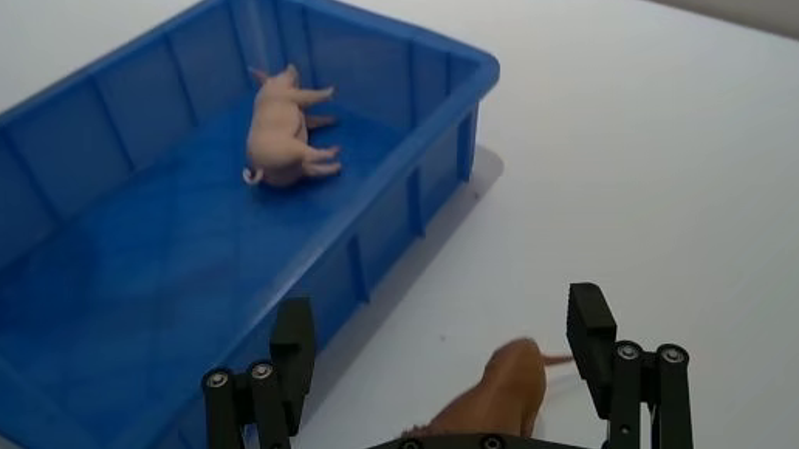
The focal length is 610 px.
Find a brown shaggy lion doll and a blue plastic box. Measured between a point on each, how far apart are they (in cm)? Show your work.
Brown shaggy lion doll: pixel (490, 389), depth ≈ 20.4 cm
Blue plastic box: pixel (380, 44), depth ≈ 33.6 cm
Offset across the image ≈ 14.7 cm
Depth offset = 33.6 − 20.4 = 13.2 cm
Distance = √(offset across the image² + depth offset²) = √(14.7² + 13.2²) = 19.8 cm
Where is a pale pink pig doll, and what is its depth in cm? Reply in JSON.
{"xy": [284, 123], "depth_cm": 33.2}
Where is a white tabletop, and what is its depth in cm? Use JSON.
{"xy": [705, 167], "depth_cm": 35.3}
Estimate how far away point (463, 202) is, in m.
0.334
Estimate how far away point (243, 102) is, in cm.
38.9
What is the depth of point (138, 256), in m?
0.301
